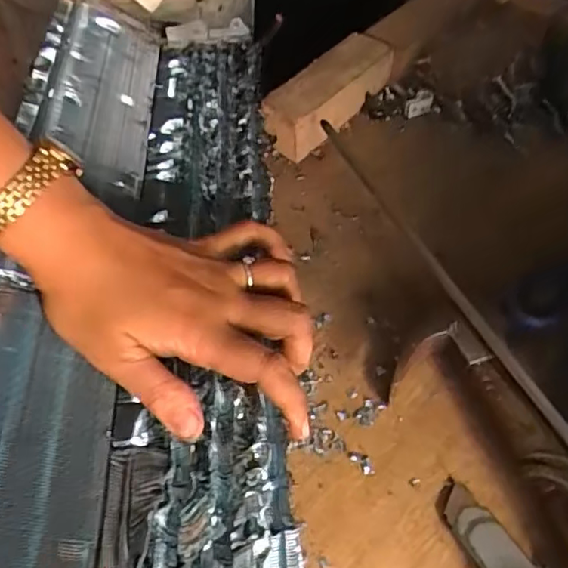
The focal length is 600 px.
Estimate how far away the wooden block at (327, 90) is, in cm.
45.6
